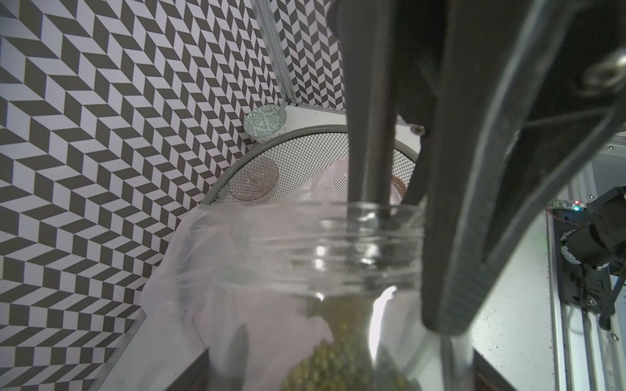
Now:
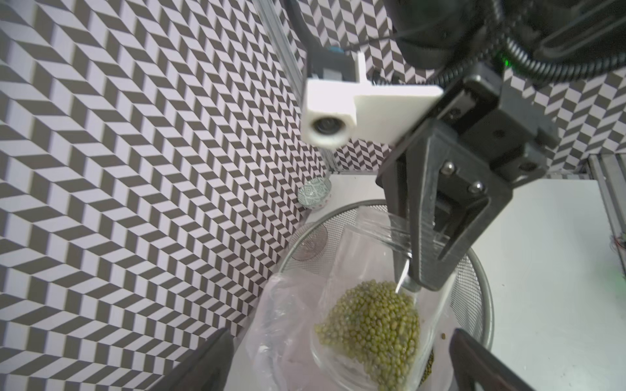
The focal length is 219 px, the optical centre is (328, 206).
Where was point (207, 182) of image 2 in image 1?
[99, 71]
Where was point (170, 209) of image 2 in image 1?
[22, 99]
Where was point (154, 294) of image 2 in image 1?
[10, 226]
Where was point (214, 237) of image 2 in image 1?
[118, 156]
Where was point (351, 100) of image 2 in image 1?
out of view
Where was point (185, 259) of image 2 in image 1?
[67, 182]
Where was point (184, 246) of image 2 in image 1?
[62, 163]
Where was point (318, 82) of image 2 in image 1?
out of view
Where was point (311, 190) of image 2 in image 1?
[261, 119]
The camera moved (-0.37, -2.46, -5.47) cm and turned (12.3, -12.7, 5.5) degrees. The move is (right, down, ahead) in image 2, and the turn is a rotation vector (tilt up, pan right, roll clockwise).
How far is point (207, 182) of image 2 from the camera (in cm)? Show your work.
Same point in image 1: (99, 71)
Lens distortion: small, but non-square pixels can throw off triangulation
Depth ≈ 42.7 cm
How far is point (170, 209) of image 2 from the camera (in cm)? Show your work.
Same point in image 1: (22, 99)
Lens distortion: small, but non-square pixels can throw off triangulation
Depth ≈ 37.8 cm
